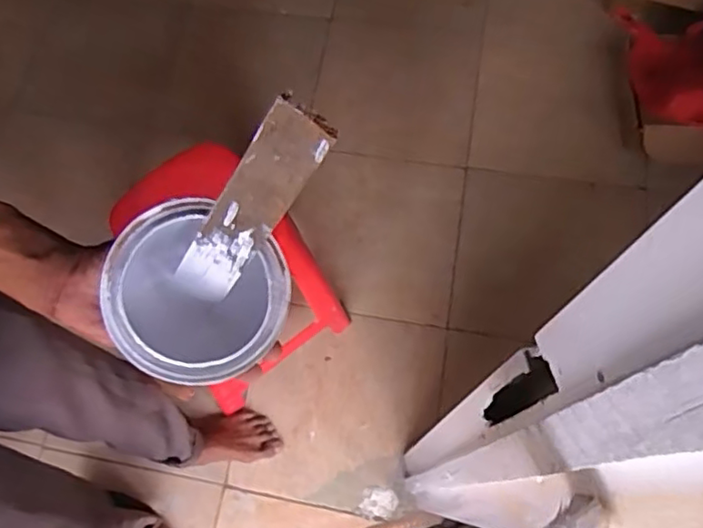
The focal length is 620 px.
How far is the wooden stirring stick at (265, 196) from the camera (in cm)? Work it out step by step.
Edge pixels: (313, 111), (191, 294)
True size ≈ 12.0 cm
Size in the image = √((313 − 191)² + (294 − 111)²) = 220 px
Depth = focal length × true size / size in the image = 620 × 12.0 / 220 = 33.8 cm
